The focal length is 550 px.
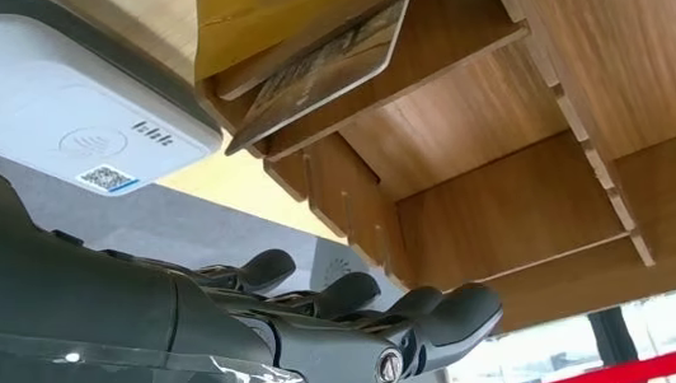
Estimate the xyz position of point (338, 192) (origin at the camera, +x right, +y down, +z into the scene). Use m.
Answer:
(0.000, 0.000, 0.234)

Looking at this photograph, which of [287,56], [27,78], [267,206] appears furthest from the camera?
[267,206]

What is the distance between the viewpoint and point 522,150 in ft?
0.789

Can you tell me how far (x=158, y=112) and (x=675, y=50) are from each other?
217 millimetres

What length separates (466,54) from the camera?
0.158 m

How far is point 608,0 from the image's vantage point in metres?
0.188

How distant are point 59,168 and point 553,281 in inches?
9.71

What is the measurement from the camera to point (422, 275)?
0.254 m

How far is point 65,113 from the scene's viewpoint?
242mm

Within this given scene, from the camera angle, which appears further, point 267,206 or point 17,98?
point 267,206

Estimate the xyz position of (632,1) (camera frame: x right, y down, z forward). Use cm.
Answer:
(10.4, -6.7, 18.7)

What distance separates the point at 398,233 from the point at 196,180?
0.168 metres

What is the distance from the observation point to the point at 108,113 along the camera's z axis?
0.808 feet

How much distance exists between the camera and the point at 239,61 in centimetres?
17.7

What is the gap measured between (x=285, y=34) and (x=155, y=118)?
0.109 metres

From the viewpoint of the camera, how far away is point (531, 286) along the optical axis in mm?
248

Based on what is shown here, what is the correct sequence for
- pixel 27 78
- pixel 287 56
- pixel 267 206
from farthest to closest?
pixel 267 206, pixel 27 78, pixel 287 56

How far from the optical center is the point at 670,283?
0.215 meters

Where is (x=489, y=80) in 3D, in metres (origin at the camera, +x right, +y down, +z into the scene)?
(0.061, -0.045, 0.217)

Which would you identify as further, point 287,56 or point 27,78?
point 27,78

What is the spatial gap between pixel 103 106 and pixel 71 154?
45 mm

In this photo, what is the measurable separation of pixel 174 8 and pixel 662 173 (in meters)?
0.219

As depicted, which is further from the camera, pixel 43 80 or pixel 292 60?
pixel 43 80
